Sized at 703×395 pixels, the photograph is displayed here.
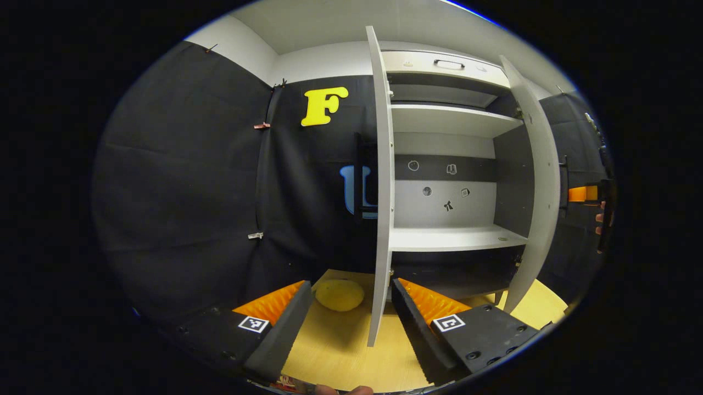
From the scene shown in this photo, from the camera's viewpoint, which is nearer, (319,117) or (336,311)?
(336,311)

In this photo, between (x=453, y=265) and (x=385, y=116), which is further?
(x=453, y=265)

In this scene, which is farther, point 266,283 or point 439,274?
point 266,283

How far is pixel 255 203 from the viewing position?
0.904m

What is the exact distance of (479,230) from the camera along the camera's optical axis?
0.562 metres

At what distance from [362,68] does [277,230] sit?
137.0 cm

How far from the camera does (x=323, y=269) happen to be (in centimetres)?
101.8

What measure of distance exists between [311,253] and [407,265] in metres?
0.588

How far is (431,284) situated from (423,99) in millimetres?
855

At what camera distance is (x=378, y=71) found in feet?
0.632

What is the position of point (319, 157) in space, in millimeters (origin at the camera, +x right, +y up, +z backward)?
(-179, 278, -976)

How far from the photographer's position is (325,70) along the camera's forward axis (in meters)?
0.937

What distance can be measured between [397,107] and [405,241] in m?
0.467

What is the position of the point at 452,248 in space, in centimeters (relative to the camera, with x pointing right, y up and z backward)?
(29.2, -15.6, -42.2)

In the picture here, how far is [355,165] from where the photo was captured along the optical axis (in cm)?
93.1

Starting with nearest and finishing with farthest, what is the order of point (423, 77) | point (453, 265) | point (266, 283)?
point (423, 77)
point (453, 265)
point (266, 283)

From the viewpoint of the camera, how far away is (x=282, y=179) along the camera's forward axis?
975 mm

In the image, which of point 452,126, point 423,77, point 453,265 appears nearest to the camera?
point 423,77

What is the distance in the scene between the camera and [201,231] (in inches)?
21.54

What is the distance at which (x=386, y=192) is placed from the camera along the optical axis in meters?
0.208

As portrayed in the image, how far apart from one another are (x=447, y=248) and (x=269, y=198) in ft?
3.098

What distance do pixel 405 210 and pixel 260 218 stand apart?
0.796 metres

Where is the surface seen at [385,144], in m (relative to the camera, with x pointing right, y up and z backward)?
(0.043, 0.078, -0.202)
